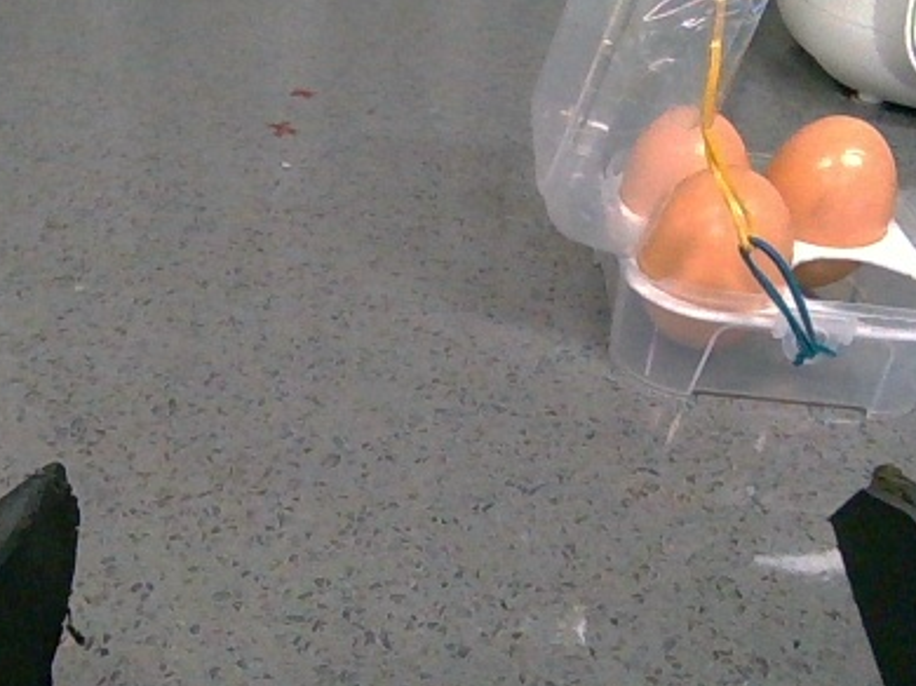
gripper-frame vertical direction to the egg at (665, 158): down
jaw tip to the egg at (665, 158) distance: 210 millimeters
